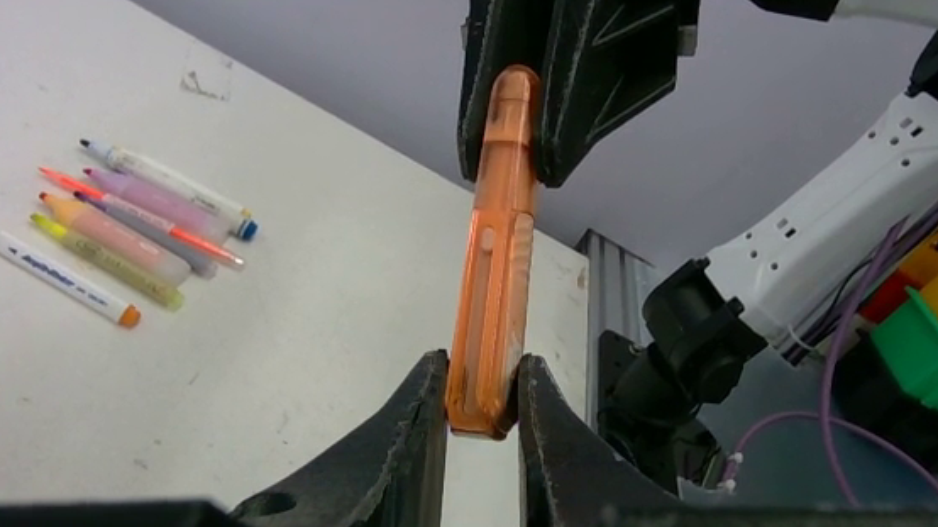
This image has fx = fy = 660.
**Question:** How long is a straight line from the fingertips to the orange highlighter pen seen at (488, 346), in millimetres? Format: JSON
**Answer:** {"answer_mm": 16}

